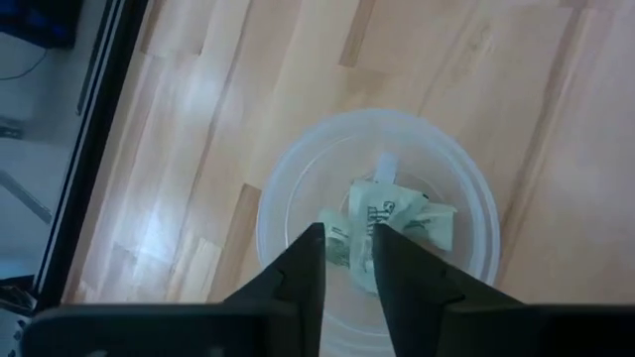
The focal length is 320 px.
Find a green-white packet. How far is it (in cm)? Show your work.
Location: (387, 203)
Opposite edges: (350, 264), (394, 184)
Apparent size = sqrt((394 - 350)**2 + (264 - 184)**2) = 91 px
True size ~ 4.8 cm
Distance = focal length * true size / apparent size = 320 * 4.8 / 91 = 16.9 cm
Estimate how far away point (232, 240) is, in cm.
23.5
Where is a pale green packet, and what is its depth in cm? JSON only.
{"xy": [335, 222], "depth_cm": 17.5}
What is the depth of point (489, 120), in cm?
16.5
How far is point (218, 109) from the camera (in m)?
0.254
